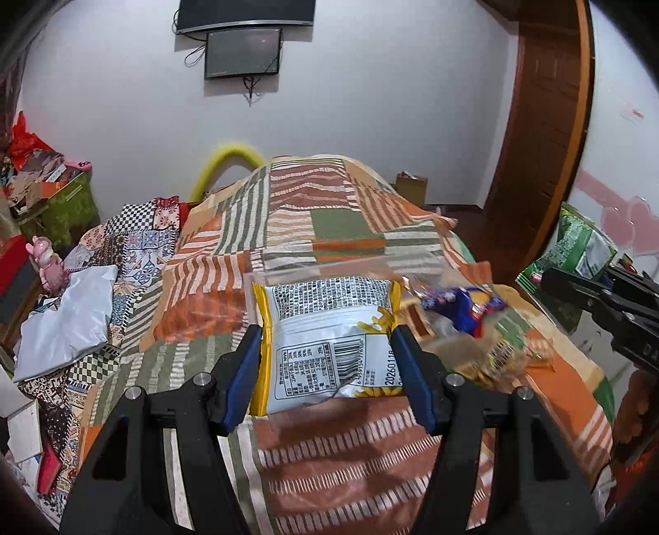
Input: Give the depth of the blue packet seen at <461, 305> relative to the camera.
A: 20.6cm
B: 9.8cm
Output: A
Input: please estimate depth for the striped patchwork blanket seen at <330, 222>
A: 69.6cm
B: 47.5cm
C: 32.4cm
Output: B
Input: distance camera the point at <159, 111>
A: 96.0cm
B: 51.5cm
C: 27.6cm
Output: A
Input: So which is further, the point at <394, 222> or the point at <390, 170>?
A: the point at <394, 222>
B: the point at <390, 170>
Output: B
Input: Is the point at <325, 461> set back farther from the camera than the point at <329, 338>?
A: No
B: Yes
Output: B
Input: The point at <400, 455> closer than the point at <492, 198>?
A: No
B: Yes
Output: B
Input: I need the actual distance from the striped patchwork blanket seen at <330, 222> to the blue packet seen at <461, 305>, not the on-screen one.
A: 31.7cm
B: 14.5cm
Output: A
